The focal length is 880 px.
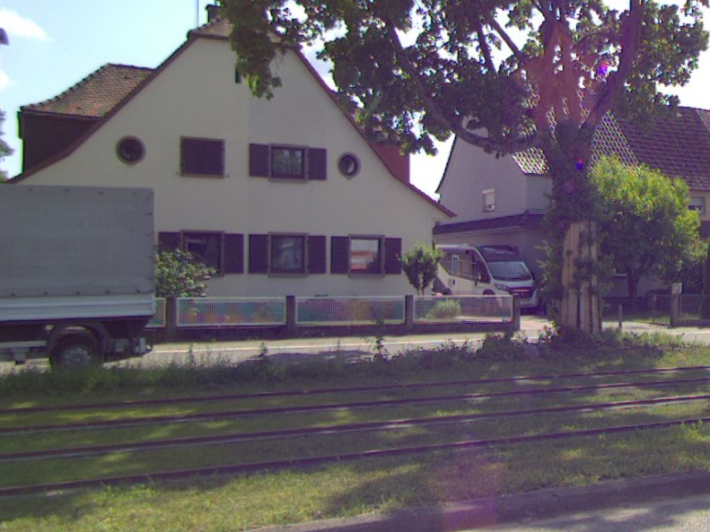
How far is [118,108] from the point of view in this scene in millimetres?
28053

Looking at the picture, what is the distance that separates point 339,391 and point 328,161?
19.1 metres

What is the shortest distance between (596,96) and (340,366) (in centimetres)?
817

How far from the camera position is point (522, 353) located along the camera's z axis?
48.4 feet

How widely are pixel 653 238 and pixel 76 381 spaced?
26.3 m

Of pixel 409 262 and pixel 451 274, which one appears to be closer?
pixel 409 262

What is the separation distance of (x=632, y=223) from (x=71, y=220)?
23.5m

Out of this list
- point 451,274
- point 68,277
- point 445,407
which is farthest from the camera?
point 451,274

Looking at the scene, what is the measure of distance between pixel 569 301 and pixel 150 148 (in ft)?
50.7

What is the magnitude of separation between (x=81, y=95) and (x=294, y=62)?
21.6 ft

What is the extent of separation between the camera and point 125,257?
14.5 m

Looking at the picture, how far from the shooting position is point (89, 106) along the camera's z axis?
29.7m

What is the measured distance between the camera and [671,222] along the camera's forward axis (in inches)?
1290

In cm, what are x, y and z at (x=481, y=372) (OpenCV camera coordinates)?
(188, 153, 1308)

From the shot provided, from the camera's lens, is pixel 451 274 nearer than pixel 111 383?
No

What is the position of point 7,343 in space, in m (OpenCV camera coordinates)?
(-4.85, 1.07, 14.19)

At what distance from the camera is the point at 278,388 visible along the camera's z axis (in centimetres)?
1219

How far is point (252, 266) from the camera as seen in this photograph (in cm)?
2922

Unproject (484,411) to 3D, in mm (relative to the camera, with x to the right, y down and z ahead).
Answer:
(1411, 1530, 9610)

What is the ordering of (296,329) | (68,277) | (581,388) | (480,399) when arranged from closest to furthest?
(480,399) < (581,388) < (68,277) < (296,329)

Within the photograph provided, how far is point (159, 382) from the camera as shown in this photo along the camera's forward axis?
12596 millimetres

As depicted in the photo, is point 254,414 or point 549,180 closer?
point 254,414

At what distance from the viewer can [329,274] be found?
30.0 metres
